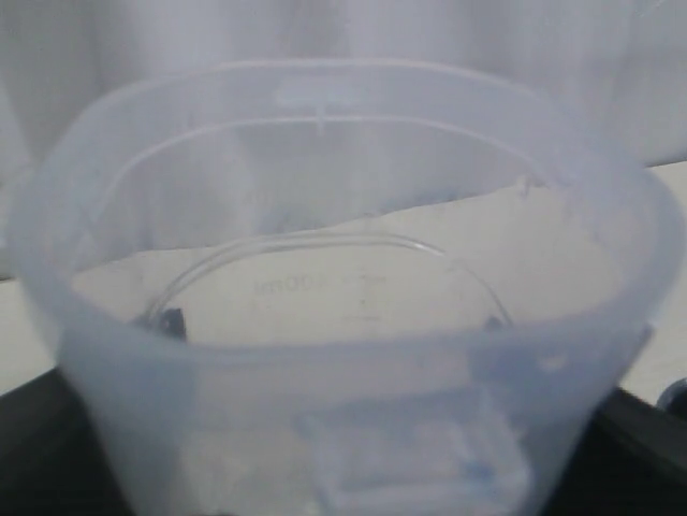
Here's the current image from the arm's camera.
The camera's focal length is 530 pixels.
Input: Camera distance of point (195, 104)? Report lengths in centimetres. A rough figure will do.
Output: Close to 40 cm.
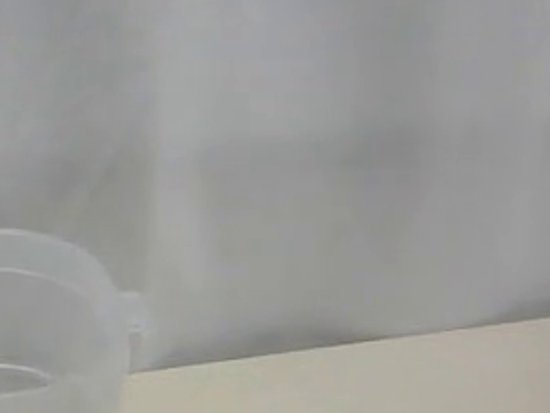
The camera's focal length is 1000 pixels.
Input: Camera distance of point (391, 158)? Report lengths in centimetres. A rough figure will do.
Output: Close to 51 cm.
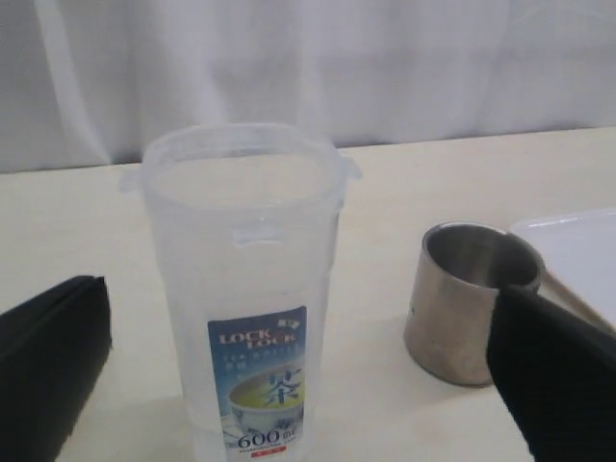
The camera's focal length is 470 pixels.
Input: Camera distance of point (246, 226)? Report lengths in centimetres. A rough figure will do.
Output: Close to 15 cm.
